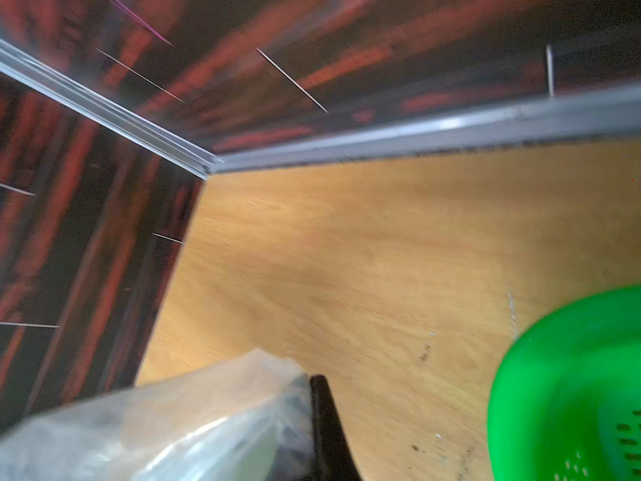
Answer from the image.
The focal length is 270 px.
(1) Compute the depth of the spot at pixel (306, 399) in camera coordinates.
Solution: 91 mm
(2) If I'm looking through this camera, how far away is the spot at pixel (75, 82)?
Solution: 466 mm
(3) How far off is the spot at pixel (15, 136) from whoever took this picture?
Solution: 452 mm
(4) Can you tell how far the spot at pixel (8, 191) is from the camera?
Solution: 453 mm
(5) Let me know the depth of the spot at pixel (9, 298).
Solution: 470 mm
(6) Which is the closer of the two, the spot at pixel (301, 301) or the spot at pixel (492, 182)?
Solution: the spot at pixel (492, 182)
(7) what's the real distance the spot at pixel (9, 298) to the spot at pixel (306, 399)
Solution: 698 mm
